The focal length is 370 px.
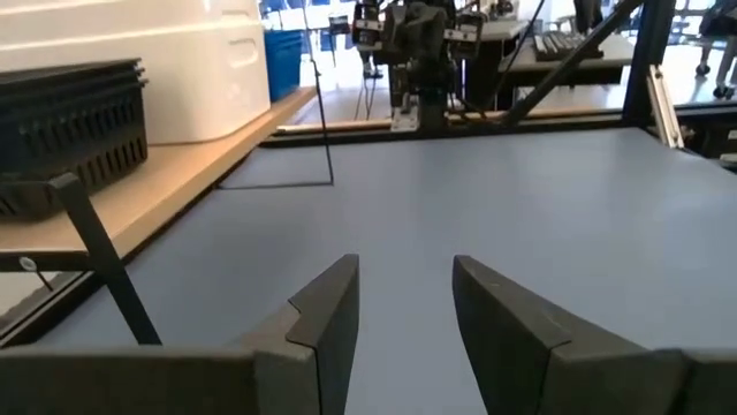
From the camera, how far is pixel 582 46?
0.66 m

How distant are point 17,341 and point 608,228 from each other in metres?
0.59

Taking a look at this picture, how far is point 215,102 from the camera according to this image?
0.29 meters

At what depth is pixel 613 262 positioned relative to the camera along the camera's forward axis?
1.141 ft

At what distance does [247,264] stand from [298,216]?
111 millimetres

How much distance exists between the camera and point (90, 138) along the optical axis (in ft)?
0.69

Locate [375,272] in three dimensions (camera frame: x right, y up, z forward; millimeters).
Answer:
(4, -61, 372)

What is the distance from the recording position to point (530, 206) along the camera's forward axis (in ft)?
1.50

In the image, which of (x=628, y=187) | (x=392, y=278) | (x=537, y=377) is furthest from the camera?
(x=628, y=187)

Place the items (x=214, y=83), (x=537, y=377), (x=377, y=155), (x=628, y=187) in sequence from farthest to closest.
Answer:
1. (x=377, y=155)
2. (x=628, y=187)
3. (x=214, y=83)
4. (x=537, y=377)

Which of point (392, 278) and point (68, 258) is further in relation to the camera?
point (392, 278)

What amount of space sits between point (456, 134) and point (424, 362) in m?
0.54

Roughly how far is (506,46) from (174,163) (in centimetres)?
106.0

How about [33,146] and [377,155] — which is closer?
[33,146]

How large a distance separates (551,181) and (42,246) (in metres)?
0.53

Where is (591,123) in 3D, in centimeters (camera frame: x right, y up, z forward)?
(41.2, 16.3, 69.4)

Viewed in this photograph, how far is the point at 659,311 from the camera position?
0.29 m

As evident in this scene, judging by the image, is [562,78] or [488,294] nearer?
[488,294]

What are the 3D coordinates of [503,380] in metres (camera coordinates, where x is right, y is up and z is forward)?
(0.027, -0.034, 0.074)

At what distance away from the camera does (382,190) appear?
21.33 inches

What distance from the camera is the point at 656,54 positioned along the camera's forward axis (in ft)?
2.06

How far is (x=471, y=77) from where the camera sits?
104.0 centimetres

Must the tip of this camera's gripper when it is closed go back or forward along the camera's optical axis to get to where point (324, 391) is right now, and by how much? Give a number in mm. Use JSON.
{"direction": "back", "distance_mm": 43}

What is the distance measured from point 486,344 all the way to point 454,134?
27.02 inches

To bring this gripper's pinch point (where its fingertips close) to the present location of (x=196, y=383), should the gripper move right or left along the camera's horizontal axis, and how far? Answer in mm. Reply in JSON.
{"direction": "left", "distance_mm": 27}

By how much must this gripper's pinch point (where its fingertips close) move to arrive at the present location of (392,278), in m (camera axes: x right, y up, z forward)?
(0.010, -0.046, 0.251)

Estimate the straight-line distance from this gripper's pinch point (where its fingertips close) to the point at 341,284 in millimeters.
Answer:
29
